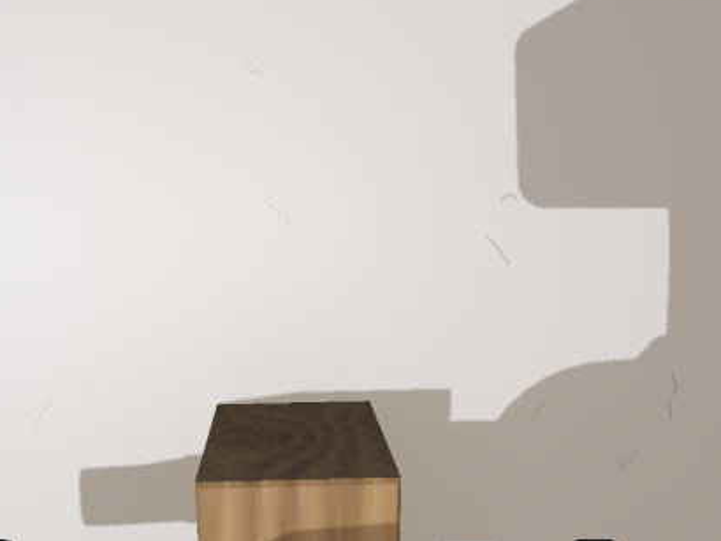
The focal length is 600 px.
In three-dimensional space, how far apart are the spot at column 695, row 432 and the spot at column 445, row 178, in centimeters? 8.2 centimeters
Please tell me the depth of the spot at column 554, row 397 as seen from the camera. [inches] 5.4 inches
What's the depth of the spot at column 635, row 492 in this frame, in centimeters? 14.4 centimeters
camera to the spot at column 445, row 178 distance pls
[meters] 0.127 meters
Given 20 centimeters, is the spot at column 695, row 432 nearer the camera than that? yep
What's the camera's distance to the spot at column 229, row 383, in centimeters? 12.7 centimeters
